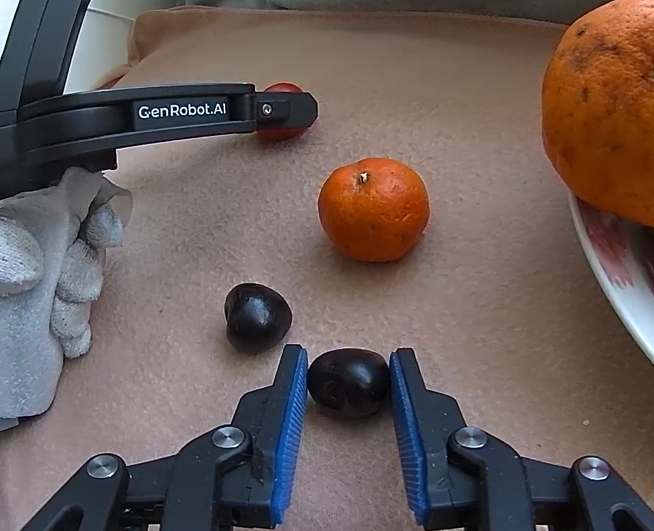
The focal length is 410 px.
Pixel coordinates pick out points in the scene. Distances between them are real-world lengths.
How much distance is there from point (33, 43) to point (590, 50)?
0.541 feet

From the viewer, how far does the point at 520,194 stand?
6.08 inches

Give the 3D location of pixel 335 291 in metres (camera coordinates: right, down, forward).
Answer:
(0.003, 0.010, 0.152)

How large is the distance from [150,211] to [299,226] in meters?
0.095

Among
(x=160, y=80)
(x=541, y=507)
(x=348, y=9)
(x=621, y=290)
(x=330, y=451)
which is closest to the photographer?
(x=541, y=507)

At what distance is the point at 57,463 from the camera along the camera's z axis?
13.2 centimetres

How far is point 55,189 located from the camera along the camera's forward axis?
122mm

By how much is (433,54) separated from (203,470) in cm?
25.1

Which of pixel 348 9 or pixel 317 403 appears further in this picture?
pixel 348 9

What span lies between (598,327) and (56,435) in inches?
8.52

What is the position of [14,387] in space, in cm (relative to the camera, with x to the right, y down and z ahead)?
(-13.3, 5.2, 13.3)

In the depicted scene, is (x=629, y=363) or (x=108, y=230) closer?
(x=629, y=363)

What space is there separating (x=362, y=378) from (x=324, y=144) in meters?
0.131

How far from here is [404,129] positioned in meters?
0.195

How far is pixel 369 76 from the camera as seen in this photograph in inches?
9.10

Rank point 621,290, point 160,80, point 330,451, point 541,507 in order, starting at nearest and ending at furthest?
point 541,507
point 621,290
point 330,451
point 160,80

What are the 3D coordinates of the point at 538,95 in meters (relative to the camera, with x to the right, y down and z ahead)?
(0.111, -0.090, 0.184)

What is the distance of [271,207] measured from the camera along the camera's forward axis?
0.616 ft

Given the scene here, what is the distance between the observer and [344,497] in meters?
0.106

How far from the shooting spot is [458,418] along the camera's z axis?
87mm

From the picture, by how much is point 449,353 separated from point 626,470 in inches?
2.78

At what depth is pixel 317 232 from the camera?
17.1 cm

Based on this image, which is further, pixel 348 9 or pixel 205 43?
pixel 205 43
